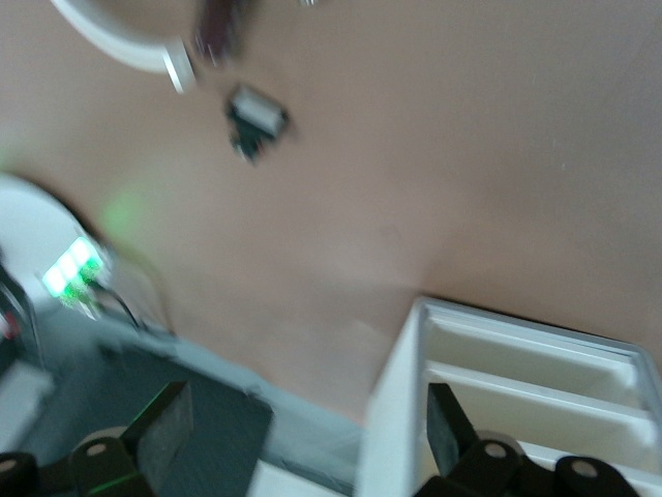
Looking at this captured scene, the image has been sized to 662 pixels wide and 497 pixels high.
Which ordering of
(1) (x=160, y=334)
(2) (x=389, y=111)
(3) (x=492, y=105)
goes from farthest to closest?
1. (1) (x=160, y=334)
2. (2) (x=389, y=111)
3. (3) (x=492, y=105)

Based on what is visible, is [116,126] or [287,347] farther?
[287,347]

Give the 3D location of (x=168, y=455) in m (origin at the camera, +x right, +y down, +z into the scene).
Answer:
(-0.054, 0.066, 0.129)

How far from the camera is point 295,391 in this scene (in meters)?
0.824

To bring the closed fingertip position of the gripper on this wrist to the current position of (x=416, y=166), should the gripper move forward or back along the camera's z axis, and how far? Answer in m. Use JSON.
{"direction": "forward", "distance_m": 0.206}

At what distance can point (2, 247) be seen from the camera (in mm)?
482

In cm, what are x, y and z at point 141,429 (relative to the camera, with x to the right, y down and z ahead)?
(-5.6, 5.1, 11.6)

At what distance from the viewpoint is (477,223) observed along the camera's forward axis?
40.3 centimetres

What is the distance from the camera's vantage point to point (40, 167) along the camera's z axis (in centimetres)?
49.5

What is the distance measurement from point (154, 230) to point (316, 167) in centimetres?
26.7

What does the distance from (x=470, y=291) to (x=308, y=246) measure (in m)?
0.201

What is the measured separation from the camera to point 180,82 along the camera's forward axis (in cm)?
34.0

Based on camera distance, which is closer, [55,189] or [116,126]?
[116,126]

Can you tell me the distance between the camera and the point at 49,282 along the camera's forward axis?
0.524 meters

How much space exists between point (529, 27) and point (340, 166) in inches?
7.36

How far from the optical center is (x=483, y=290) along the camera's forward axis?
1.554ft

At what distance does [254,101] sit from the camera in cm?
34.4

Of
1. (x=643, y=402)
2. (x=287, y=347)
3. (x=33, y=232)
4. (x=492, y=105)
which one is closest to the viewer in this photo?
(x=492, y=105)

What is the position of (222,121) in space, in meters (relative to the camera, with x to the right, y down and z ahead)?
(-0.107, -0.126, 0.383)

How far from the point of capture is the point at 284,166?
40.5cm

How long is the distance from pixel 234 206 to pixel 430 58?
26.8cm

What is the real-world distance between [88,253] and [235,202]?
268 millimetres

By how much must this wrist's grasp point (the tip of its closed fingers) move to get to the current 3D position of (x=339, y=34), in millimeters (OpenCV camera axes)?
(15, -227, 138)

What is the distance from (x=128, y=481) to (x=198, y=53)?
343 millimetres

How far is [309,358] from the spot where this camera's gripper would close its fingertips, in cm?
55.1

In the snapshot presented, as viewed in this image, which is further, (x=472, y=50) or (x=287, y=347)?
(x=287, y=347)

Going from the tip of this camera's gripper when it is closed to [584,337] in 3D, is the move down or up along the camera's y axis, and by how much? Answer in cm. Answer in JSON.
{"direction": "down", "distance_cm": 4.0}
